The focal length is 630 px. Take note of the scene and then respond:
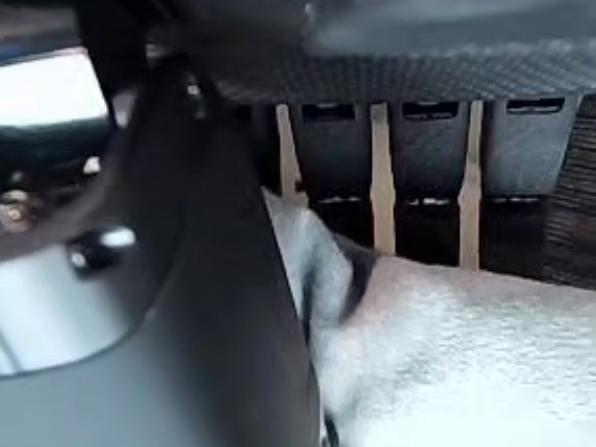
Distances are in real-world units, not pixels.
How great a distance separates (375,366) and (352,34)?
0.170ft

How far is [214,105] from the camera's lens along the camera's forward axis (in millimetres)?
69

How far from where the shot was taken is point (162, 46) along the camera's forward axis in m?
0.07

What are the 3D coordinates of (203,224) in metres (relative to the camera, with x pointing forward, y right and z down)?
(0.060, -0.009, 0.000)

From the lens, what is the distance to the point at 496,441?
9.7 cm

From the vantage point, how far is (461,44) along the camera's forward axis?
62mm

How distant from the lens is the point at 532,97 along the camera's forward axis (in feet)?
0.30

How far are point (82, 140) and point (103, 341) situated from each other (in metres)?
0.02

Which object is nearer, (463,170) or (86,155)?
(86,155)

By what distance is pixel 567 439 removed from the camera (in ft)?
0.33

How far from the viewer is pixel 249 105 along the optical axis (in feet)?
0.30

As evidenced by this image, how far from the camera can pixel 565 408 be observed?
0.10 m

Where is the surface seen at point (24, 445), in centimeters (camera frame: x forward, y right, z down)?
(5.3, -2.2, 1.8)

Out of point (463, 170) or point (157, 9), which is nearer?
point (157, 9)

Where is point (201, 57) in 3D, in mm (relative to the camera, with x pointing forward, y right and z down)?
(72, -10, -18)

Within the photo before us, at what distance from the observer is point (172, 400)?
55 mm

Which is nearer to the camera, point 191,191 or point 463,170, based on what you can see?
point 191,191

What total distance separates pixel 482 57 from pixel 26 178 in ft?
0.16

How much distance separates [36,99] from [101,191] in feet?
0.04
